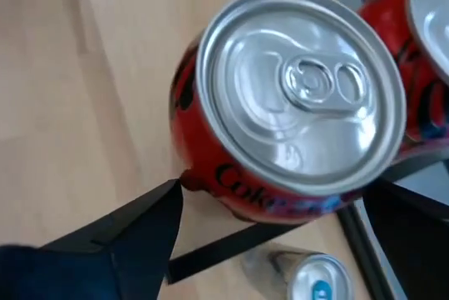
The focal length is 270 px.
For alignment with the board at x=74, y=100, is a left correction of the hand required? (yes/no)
yes

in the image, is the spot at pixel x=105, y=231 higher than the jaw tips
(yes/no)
no

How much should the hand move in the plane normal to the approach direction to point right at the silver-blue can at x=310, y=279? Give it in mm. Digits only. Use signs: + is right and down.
[34, 98]

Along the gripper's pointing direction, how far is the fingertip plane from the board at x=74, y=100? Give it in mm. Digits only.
214

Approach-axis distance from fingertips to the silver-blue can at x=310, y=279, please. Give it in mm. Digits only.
51

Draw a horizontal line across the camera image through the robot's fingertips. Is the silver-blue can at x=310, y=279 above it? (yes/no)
no

